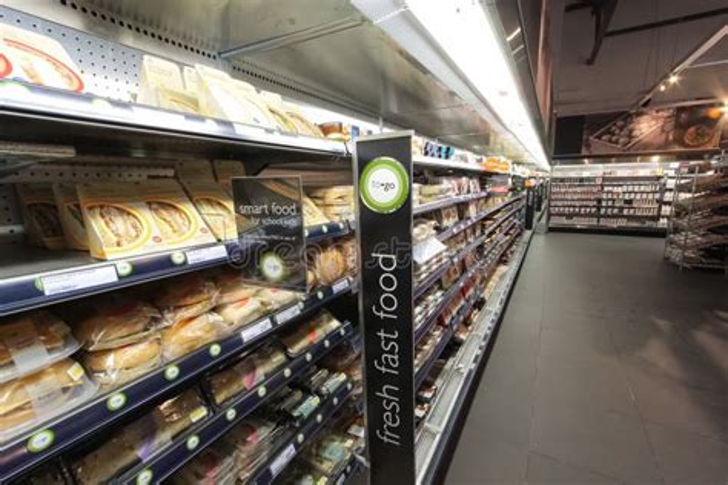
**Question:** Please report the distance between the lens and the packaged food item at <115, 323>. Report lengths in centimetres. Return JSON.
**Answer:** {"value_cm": 64.0}

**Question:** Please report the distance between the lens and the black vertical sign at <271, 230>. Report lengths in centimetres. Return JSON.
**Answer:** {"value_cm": 72.9}

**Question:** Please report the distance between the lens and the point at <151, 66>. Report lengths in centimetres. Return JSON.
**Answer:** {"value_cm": 72.6}

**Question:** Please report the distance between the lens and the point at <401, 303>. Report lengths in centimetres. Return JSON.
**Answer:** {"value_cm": 86.0}

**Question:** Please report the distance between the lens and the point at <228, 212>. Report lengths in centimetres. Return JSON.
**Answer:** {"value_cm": 78.1}

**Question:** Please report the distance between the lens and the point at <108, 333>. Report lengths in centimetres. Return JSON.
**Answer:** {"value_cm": 62.1}

